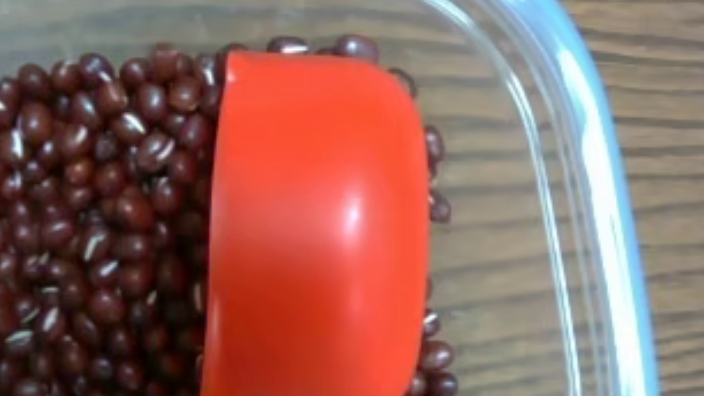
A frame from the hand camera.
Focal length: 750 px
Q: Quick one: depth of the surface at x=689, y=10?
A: That's 26.7 cm.
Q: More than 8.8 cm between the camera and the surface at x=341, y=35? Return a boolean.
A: True
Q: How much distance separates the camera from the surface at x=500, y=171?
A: I'd say 21.7 cm.
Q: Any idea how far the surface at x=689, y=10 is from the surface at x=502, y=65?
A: I'd say 8.1 cm.
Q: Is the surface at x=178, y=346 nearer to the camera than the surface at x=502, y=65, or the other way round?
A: The surface at x=178, y=346 is nearer.
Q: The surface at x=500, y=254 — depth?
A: Depth: 21.2 cm.
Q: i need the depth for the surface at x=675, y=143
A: Approximately 25.1 cm.
